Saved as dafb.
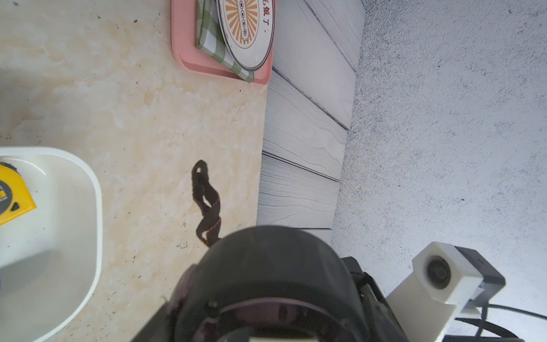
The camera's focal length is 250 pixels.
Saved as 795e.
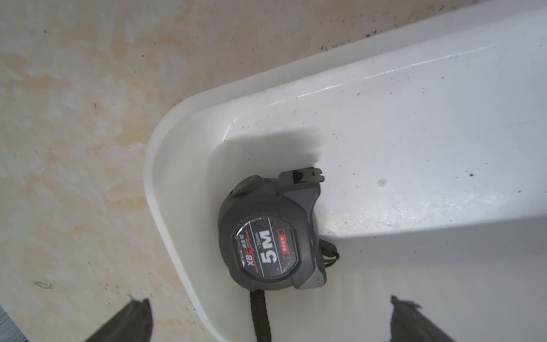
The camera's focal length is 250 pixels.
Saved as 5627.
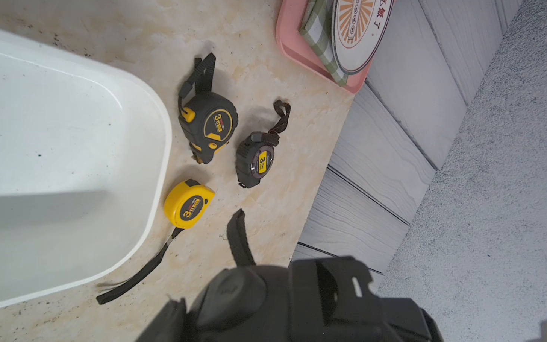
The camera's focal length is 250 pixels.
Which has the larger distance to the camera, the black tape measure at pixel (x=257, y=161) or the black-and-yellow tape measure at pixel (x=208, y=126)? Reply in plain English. Ranking the black tape measure at pixel (x=257, y=161) and the black-and-yellow tape measure at pixel (x=208, y=126) by depth, the farther comes out as the black tape measure.
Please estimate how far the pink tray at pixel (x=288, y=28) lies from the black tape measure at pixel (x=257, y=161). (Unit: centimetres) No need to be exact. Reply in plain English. The pink tray at pixel (x=288, y=28) and the black tape measure at pixel (x=257, y=161) sit about 17 centimetres from each other.
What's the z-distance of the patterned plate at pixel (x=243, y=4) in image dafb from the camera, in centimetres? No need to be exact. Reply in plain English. The patterned plate at pixel (x=243, y=4) in image dafb lies at roughly 44 centimetres from the camera.
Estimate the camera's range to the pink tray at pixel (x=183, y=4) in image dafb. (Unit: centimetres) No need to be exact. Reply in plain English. The pink tray at pixel (x=183, y=4) in image dafb has a depth from the camera of 35 centimetres.
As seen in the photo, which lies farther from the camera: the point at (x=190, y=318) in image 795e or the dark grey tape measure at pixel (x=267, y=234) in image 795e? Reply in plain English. Depth comparison of the point at (x=190, y=318) in image 795e and the dark grey tape measure at pixel (x=267, y=234) in image 795e: the farther is the point at (x=190, y=318) in image 795e.
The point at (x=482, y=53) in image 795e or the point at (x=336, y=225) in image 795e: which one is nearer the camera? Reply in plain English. Between the point at (x=336, y=225) in image 795e and the point at (x=482, y=53) in image 795e, the nearer to the camera turns out to be the point at (x=482, y=53) in image 795e.
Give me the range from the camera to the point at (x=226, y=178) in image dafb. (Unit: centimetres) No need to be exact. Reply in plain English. The estimated depth of the point at (x=226, y=178) in image dafb from the camera is 56 centimetres.
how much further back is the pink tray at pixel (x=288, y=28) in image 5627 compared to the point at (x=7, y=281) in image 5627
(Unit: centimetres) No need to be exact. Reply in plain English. Taking the point at (x=7, y=281) in image 5627 as the reference, the pink tray at pixel (x=288, y=28) in image 5627 is farther away by 16 centimetres.
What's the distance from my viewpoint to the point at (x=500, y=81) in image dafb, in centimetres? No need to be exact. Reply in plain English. The distance from the camera to the point at (x=500, y=81) in image dafb comes out to 50 centimetres.
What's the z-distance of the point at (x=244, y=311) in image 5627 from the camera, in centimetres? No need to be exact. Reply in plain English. Relative to the camera, the point at (x=244, y=311) in image 5627 sits at a depth of 8 centimetres.
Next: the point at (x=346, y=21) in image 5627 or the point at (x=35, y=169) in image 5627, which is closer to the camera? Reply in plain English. Depth-wise, of the point at (x=346, y=21) in image 5627 and the point at (x=35, y=169) in image 5627, the nearer is the point at (x=35, y=169) in image 5627.
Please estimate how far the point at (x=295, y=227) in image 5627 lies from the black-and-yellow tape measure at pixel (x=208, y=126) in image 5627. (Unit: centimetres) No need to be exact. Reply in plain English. Measured in 3D, the distance from the point at (x=295, y=227) in image 5627 to the black-and-yellow tape measure at pixel (x=208, y=126) in image 5627 is 43 centimetres.
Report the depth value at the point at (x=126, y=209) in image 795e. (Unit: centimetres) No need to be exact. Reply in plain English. The distance between the lens and the point at (x=126, y=209) in image 795e is 22 centimetres.
